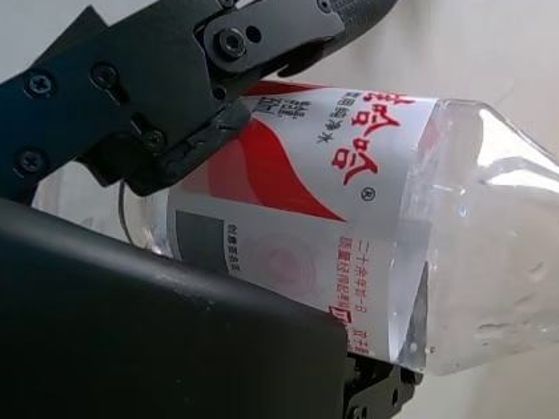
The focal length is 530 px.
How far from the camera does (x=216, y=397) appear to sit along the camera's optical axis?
0.068 meters

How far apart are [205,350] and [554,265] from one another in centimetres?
6.2

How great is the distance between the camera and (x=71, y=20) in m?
0.170

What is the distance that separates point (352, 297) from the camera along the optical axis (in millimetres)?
95

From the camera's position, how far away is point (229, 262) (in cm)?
10.6

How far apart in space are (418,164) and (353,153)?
0.038ft

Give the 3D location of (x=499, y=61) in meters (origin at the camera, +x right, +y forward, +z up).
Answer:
(0.226, 0.516, 0.151)

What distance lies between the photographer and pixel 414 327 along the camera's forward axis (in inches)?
3.70

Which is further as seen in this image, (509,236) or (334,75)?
(334,75)

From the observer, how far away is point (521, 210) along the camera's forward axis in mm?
89

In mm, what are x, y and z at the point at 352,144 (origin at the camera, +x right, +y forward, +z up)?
(13, 93, 12)

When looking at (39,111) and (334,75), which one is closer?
(39,111)

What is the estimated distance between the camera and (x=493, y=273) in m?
0.090

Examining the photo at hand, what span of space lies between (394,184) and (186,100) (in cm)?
3.7

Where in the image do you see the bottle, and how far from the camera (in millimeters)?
[502,253], 89 millimeters

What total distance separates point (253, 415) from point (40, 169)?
0.044m

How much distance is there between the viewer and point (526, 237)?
0.089 m

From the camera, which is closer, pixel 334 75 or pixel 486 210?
pixel 486 210
